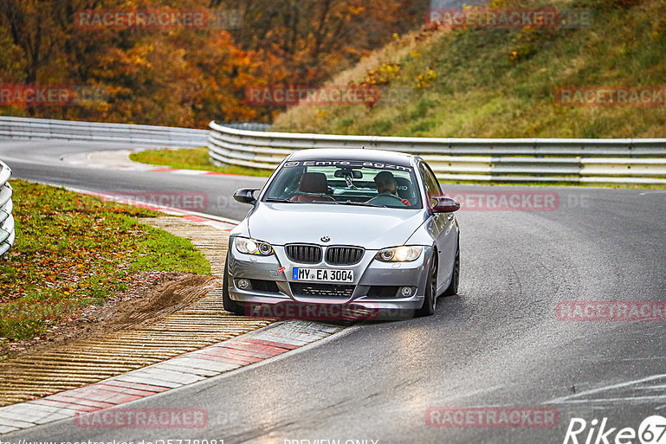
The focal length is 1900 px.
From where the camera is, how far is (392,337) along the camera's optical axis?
16.6 m

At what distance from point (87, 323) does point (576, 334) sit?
4.78 m

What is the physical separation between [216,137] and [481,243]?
109 ft

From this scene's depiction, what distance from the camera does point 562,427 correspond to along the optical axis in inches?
467

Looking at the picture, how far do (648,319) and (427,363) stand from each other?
375cm

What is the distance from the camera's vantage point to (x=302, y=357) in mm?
15421

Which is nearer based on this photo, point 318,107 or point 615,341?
point 615,341

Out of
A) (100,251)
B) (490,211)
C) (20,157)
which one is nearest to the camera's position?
(100,251)

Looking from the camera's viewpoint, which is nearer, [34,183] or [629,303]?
[629,303]

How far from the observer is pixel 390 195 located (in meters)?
20.0

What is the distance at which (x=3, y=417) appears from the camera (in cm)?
1258

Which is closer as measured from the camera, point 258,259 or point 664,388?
point 664,388

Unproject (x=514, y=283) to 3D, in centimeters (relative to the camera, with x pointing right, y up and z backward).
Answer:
(208, -71, -2185)

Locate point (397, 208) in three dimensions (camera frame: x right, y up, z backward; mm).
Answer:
(666, 142, -19501)

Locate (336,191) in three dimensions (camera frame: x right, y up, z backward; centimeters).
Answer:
(4, 33, -2088)

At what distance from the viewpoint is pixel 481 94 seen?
227ft

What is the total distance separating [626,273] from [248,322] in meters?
6.42

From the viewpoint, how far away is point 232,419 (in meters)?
12.2

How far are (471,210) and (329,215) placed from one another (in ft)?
58.4

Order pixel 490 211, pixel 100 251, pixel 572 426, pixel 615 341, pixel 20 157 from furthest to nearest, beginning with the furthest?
pixel 20 157 > pixel 490 211 > pixel 100 251 > pixel 615 341 > pixel 572 426

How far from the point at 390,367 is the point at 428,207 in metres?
5.32

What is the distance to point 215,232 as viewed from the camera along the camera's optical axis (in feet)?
97.3

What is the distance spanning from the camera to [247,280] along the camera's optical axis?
17796mm
